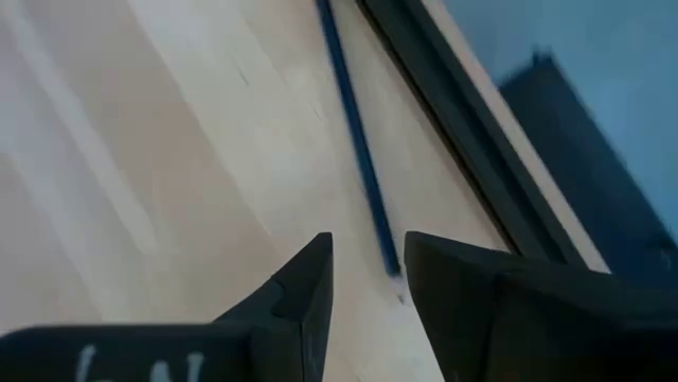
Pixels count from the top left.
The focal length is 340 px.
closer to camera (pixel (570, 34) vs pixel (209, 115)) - Pixel (209, 115).
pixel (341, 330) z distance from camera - 17.3 cm.
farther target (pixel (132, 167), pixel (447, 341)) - Pixel (132, 167).
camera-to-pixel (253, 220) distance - 17.7 cm.
